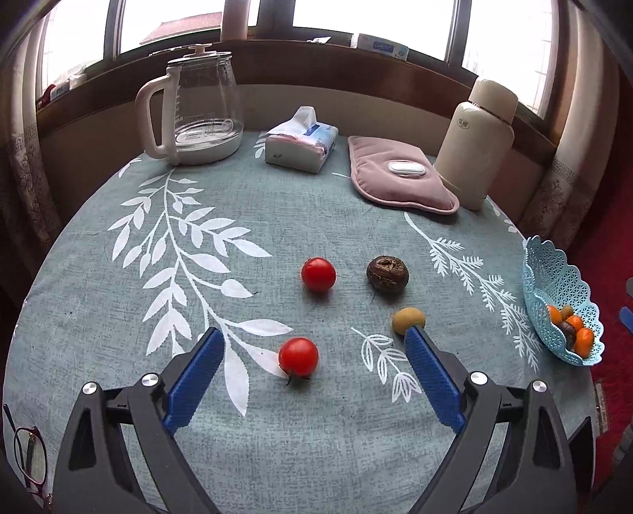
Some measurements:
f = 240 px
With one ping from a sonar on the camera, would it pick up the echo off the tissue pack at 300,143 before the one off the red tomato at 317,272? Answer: no
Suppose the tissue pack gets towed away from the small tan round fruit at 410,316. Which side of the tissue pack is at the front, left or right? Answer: left
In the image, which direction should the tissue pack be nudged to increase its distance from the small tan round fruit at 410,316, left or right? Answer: left
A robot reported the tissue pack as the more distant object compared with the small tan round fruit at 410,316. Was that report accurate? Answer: yes
